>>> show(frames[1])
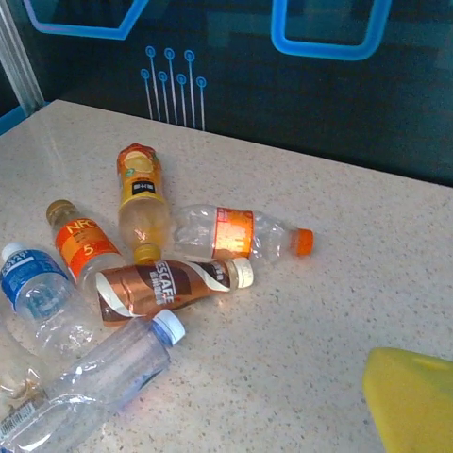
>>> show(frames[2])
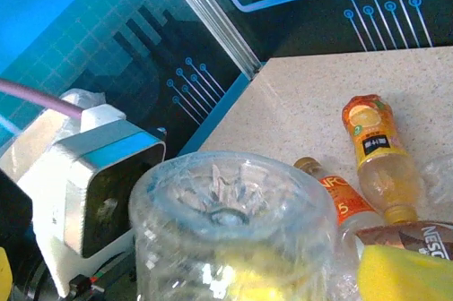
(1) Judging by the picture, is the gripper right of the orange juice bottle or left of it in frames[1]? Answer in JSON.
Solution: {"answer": "right"}
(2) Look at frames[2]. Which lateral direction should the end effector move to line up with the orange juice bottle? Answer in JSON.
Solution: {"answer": "right"}
